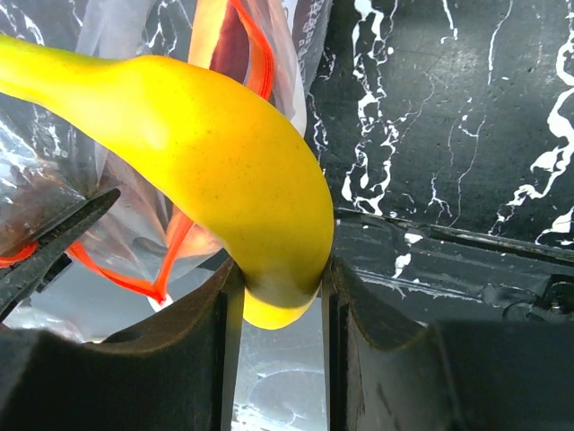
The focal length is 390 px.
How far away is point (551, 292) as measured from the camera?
1.128 feet

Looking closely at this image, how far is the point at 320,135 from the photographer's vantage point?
0.326 metres

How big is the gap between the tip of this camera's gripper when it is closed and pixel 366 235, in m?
0.240

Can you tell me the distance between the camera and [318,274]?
0.133 m

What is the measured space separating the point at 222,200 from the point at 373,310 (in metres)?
0.049

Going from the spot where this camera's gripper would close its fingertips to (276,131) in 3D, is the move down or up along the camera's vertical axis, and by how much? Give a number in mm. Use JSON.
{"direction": "up", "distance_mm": 41}

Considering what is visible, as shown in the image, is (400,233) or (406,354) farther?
(400,233)

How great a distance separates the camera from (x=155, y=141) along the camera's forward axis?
9.8 cm

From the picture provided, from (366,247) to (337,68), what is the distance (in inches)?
6.94

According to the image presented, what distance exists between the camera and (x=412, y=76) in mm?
274

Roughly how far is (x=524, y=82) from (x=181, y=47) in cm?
25.7

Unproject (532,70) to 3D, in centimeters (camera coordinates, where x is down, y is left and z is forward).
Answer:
(-9.5, -16.1, 24.6)

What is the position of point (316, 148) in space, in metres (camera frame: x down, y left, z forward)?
(-0.058, -0.026, 0.336)

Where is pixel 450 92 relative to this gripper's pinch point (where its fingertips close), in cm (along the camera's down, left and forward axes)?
(-10.6, -11.7, 12.2)

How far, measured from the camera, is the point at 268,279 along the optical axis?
0.129 m

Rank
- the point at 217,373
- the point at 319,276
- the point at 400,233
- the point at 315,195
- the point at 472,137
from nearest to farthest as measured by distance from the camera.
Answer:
the point at 217,373, the point at 315,195, the point at 319,276, the point at 472,137, the point at 400,233

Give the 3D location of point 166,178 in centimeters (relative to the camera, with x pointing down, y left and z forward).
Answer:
(-1.0, 3.1, 10.2)

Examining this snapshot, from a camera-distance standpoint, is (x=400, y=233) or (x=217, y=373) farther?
(x=400, y=233)

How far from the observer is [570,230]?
0.990ft

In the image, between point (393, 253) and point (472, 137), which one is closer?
point (472, 137)

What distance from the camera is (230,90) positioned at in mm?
100

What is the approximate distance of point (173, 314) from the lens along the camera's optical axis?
89 mm

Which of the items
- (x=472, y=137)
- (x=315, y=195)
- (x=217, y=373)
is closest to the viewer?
(x=217, y=373)

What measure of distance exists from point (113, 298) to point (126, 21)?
434 millimetres

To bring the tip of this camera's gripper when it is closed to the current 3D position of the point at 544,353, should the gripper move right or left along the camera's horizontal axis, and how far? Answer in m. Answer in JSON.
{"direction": "right", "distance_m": 0.022}

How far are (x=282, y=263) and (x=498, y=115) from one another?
228 millimetres
